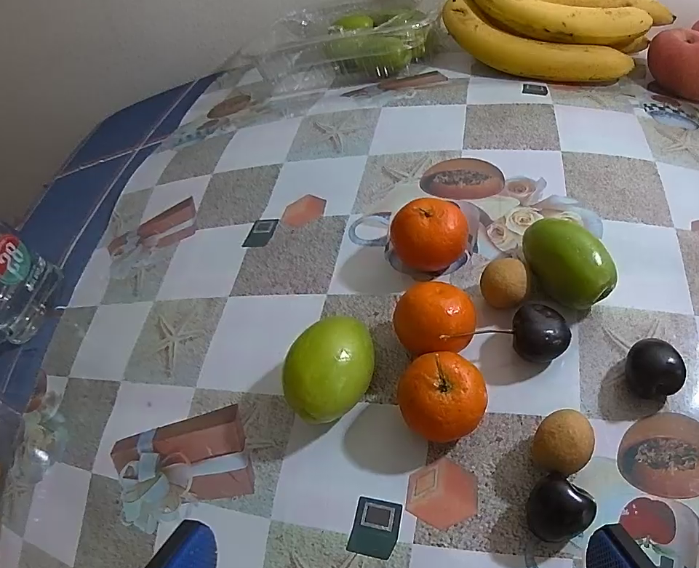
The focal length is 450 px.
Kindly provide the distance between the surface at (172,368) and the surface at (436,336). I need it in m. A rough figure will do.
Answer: 0.16 metres
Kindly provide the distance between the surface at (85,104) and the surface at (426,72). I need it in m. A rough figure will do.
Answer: 0.55 metres
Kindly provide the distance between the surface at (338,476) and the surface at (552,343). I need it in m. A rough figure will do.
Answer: 0.11 metres
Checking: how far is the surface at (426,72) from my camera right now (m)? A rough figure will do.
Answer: 0.38 metres
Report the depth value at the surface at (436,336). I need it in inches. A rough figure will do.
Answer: 7 inches
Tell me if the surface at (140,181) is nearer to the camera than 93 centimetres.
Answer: yes
